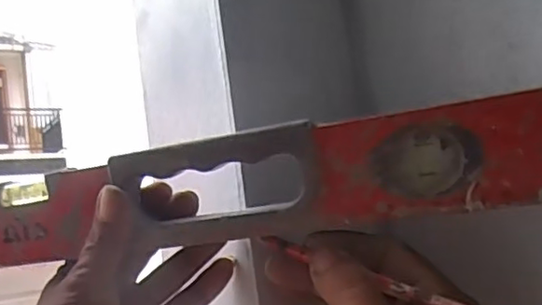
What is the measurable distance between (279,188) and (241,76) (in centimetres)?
7.2

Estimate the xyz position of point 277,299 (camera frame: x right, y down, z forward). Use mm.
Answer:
(3, 85, 358)

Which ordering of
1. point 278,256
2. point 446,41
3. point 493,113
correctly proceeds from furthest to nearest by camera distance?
point 446,41 → point 278,256 → point 493,113

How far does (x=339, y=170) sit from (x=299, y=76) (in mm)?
105

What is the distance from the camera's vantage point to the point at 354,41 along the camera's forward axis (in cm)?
43.0

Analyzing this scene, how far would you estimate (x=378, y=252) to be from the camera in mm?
328

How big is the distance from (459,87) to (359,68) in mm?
72

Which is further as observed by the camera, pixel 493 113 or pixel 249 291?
pixel 249 291

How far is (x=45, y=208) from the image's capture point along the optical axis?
1.161 feet

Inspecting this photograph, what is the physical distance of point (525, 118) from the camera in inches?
12.21

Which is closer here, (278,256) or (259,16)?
(278,256)

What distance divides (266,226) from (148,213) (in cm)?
7.3

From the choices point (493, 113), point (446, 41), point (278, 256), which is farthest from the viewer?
point (446, 41)

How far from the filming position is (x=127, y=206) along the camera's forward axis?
0.329 meters

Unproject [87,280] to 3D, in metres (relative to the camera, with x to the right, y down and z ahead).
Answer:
(-0.102, 0.071, 0.330)

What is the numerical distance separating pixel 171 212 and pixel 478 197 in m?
0.163

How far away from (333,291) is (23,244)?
0.620 feet

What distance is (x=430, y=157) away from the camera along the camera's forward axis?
33.1 centimetres

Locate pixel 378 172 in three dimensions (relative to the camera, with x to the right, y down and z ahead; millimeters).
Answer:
(52, 10, 322)

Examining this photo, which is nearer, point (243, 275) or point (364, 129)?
point (364, 129)

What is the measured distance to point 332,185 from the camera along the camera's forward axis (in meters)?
0.323

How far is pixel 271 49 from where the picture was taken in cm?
40.0

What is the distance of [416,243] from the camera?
0.395 meters
